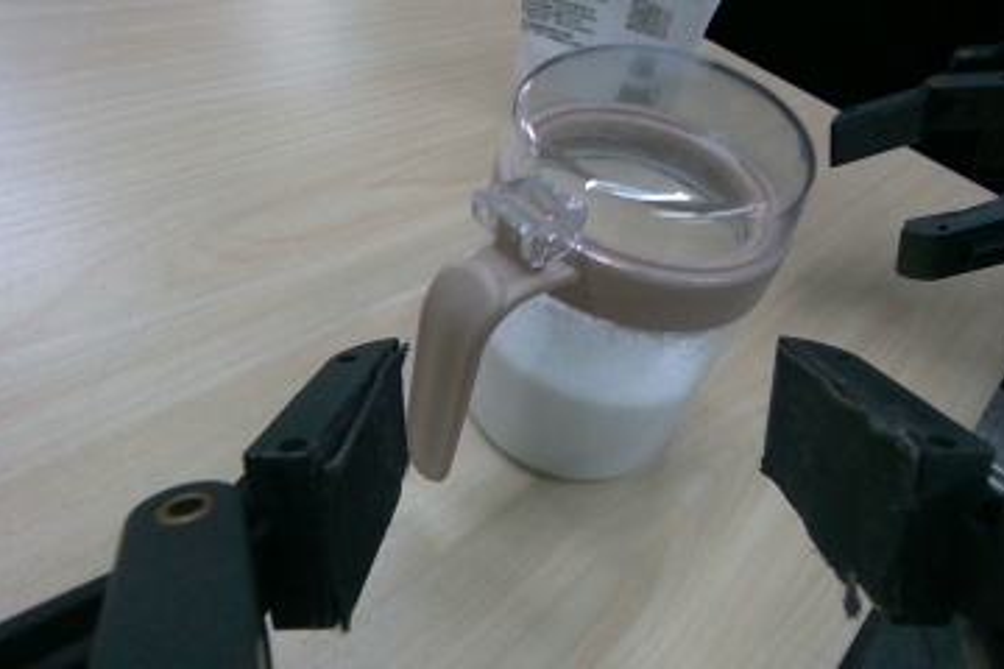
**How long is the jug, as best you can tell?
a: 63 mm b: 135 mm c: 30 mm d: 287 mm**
b

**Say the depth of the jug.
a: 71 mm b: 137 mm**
b

